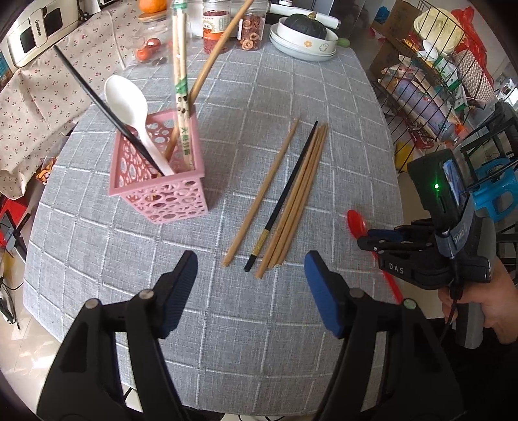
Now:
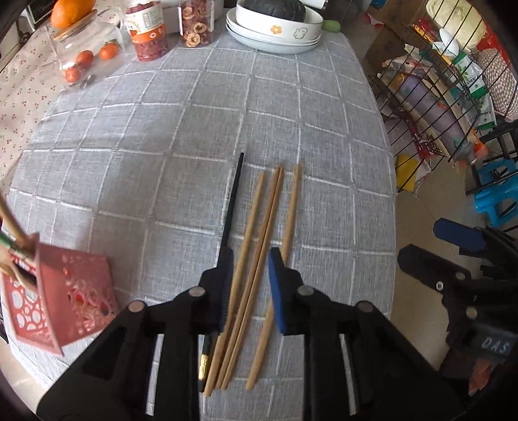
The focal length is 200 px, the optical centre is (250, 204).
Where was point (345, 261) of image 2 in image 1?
[365, 182]
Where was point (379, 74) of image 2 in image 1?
[379, 80]
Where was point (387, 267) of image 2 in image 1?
[394, 194]
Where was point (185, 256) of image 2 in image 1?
[265, 164]
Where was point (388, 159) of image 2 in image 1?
[386, 131]
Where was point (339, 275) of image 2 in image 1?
[363, 190]
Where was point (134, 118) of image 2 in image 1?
[216, 87]
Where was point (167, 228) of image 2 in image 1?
[252, 148]
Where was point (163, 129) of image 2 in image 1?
[241, 96]
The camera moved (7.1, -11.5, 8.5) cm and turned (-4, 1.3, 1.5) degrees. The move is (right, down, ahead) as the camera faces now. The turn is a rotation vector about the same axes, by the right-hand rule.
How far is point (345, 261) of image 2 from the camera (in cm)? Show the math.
In image 1: (365, 182)
Lens distortion: too large to triangulate
Estimated depth ≈ 18.1 cm
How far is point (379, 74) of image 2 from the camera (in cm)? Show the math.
In image 1: (379, 80)
Lens distortion: too large to triangulate
Estimated depth ≈ 34.0 cm
